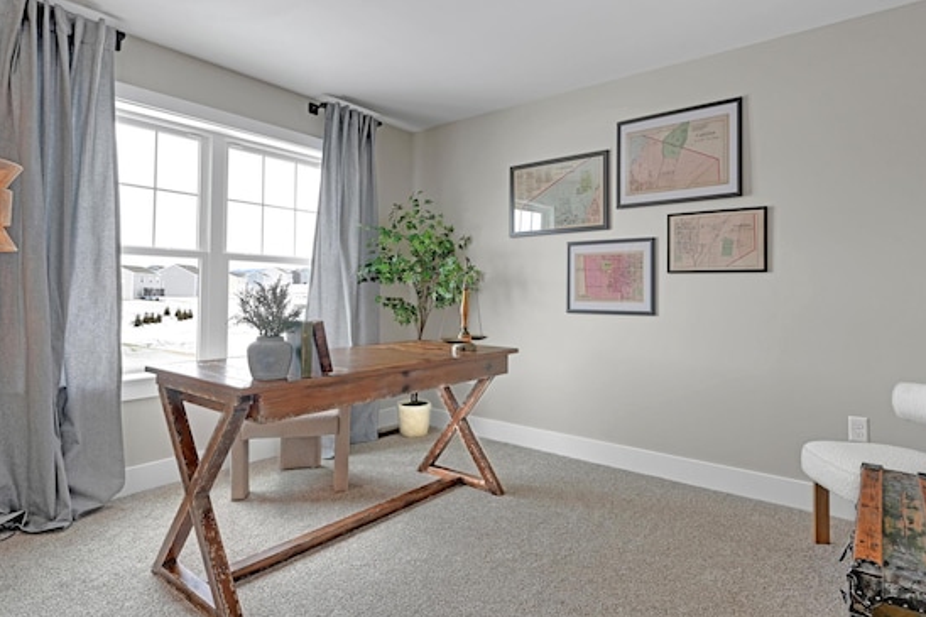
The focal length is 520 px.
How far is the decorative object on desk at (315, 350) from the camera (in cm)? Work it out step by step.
Edge pixels: (309, 321), (309, 376)
True size ≈ 20.2 cm
Apparent size = 376 - 321 = 55 px
Depth = focal length × true size / apparent size = 520 × 20.2 / 55 = 191.0 cm
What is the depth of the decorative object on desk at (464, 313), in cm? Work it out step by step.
Edge pixels: (473, 289), (451, 347)
True size ≈ 32.8 cm
Apparent size = √((473 - 451)² + (347 - 289)²) = 62 px
Depth = focal length × true size / apparent size = 520 × 32.8 / 62 = 275.1 cm
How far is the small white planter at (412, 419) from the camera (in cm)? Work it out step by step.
Edge pixels: (414, 401), (414, 438)
True size ≈ 28.6 cm
Apparent size = 438 - 401 = 37 px
Depth = focal length × true size / apparent size = 520 × 28.6 / 37 = 401.9 cm
